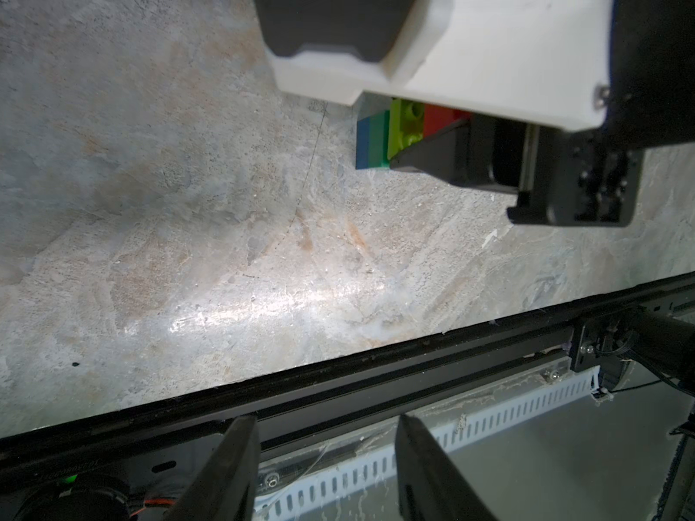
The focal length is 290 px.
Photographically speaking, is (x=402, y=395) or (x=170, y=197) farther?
(x=402, y=395)

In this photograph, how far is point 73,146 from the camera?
14.9cm

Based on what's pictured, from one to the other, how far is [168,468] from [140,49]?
0.251 m

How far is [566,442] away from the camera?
1.409 feet

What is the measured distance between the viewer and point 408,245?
0.832 ft

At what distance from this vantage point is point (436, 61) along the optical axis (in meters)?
0.070

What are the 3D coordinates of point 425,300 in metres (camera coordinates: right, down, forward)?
(0.070, 0.035, 0.274)

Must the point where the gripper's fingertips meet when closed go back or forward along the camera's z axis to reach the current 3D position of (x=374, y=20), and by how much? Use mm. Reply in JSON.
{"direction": "back", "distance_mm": 30}

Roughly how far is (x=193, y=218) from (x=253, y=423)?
0.137 metres

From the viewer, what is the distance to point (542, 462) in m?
0.417

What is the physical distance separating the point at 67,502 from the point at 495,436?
1.320 feet

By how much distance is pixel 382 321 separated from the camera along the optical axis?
0.259 m

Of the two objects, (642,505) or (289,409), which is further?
(642,505)

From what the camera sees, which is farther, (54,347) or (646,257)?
(646,257)

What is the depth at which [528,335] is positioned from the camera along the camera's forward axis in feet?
1.147

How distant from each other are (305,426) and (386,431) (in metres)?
0.085

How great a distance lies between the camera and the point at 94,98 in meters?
0.149

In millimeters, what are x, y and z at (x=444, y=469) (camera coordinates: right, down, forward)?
(23, 47, 71)

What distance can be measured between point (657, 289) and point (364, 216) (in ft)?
1.530

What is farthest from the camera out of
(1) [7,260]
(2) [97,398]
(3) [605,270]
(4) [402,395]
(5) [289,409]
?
(3) [605,270]

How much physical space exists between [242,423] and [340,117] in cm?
18.7

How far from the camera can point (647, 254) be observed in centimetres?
41.0

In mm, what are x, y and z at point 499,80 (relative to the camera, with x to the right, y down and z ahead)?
(37, -42, 76)

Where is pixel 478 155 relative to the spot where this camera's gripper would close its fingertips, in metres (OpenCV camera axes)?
(0.055, -0.088, 0.019)

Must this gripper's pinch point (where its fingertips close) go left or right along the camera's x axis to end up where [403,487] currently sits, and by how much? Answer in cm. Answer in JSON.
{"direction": "right", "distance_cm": 2.3}

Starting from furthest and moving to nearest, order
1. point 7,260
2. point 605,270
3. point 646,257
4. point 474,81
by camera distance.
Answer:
point 646,257 > point 605,270 > point 7,260 > point 474,81

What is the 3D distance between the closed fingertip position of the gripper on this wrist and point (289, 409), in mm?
164
